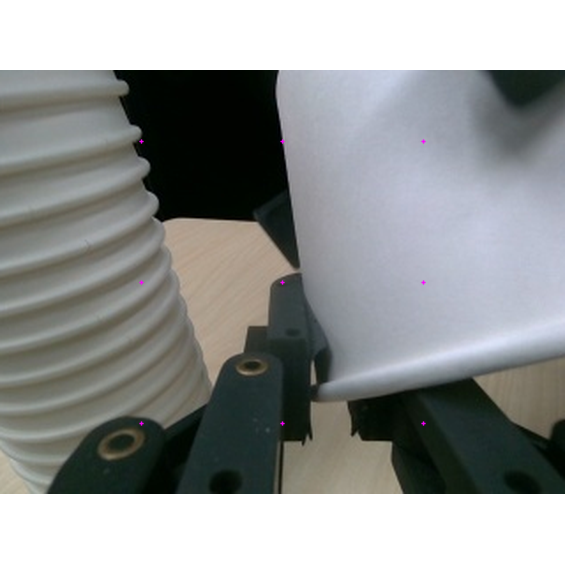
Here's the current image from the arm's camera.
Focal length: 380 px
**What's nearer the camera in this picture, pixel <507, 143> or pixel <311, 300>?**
Pixel <507, 143>

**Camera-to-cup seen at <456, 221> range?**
Approximately 6.9 cm

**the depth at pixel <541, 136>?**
Approximately 6.6 cm

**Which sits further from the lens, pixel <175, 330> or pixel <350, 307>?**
Pixel <175, 330>

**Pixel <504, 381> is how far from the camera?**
Approximately 24.6 cm

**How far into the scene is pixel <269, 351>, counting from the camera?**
Approximately 7.9 cm

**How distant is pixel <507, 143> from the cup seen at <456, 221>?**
Approximately 1.6 cm

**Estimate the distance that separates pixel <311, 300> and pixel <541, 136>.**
Approximately 5.7 cm

